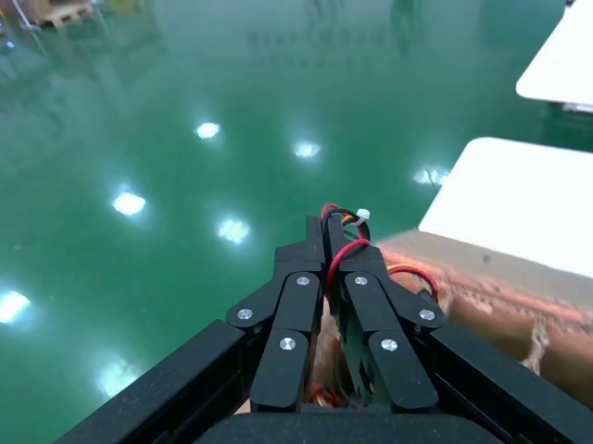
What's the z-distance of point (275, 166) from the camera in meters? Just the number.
2.22

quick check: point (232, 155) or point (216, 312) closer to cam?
point (216, 312)

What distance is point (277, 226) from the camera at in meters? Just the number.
1.92

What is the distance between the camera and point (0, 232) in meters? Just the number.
2.14

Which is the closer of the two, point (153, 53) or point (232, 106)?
point (232, 106)

